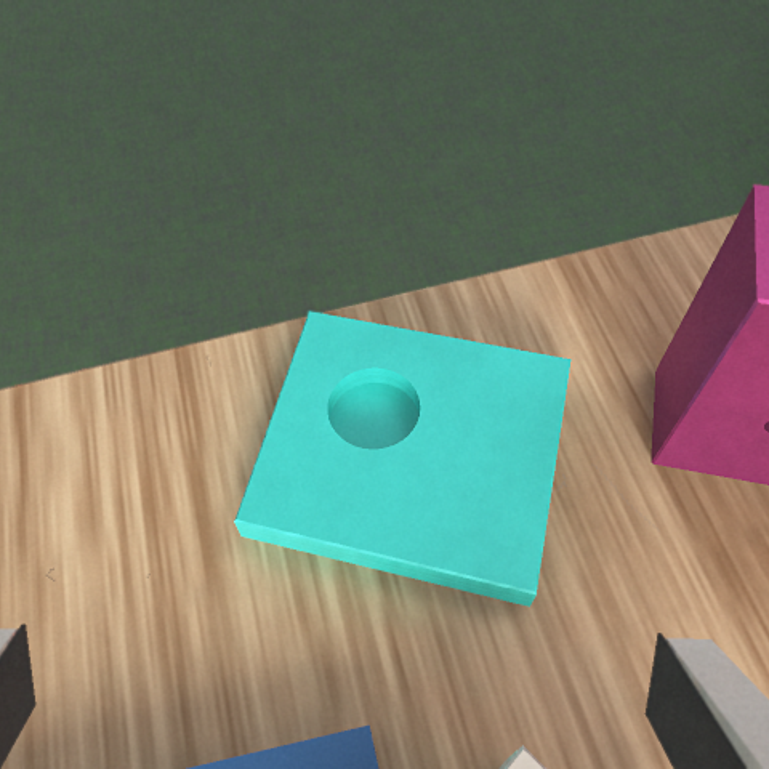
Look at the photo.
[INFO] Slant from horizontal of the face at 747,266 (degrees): 90
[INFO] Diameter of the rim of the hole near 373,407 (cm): 2.2
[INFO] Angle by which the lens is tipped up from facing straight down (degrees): 31
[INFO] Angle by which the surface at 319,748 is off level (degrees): 0
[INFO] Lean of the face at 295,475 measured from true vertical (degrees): 90
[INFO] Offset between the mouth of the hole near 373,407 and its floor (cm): 0.7
